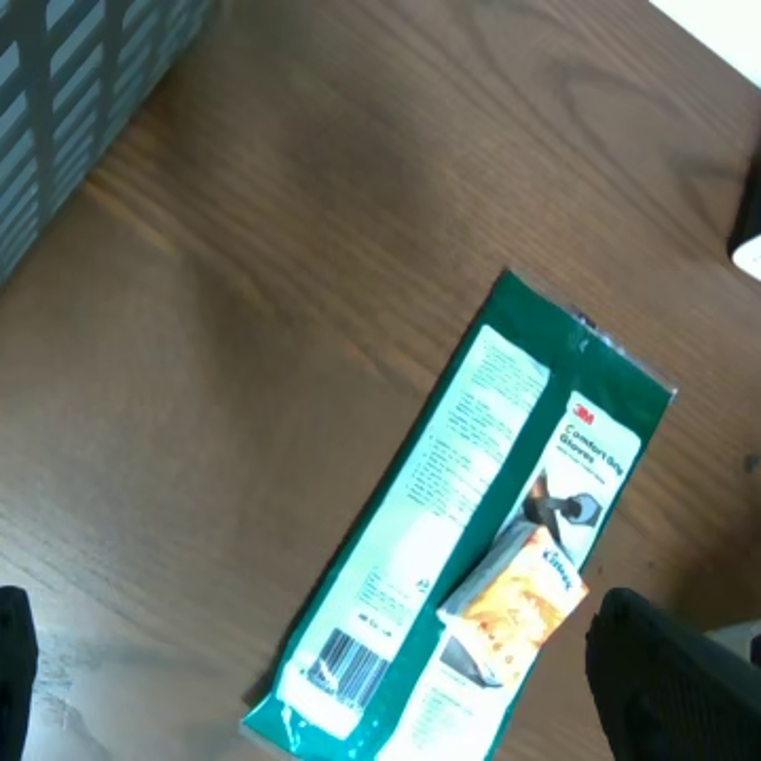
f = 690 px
**Across the image, toward the barcode, which way does the green packet need to go? Left or right?**
left

**Is the measured width of the barcode below 8 centimeters? Write 1 for yes and 0 for no.**
1

**In the image, should the green packet move up or down to reach the barcode?**
down

